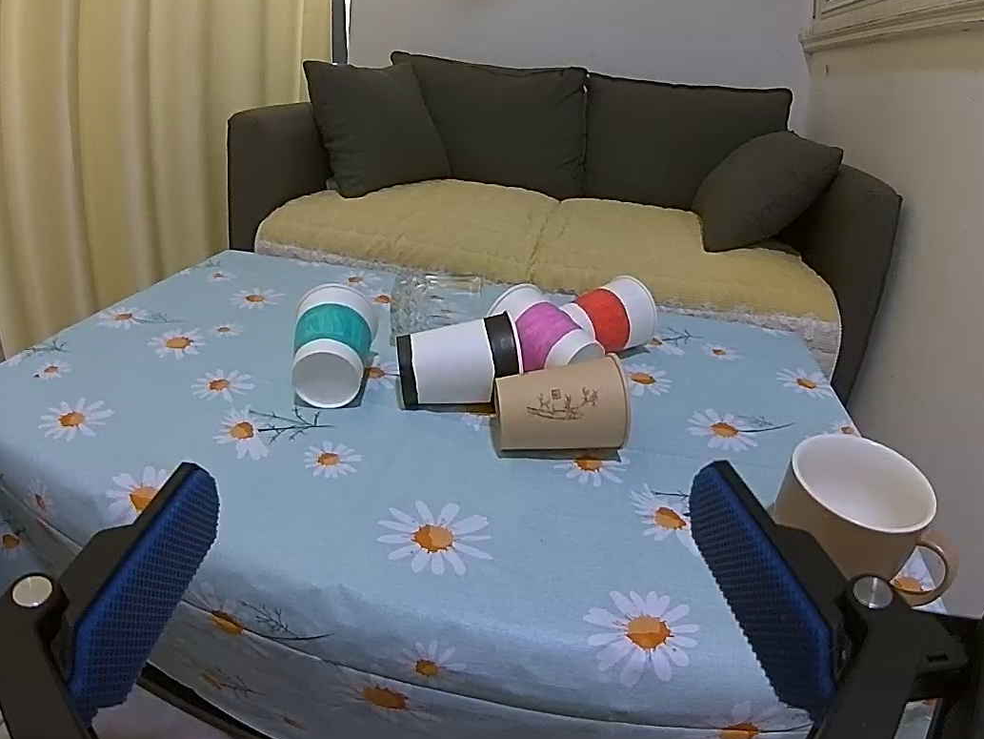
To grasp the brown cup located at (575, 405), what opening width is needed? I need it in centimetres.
5.7 cm.
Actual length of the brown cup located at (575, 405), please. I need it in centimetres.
9.1 cm.
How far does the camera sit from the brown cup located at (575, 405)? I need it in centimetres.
38.6 cm.
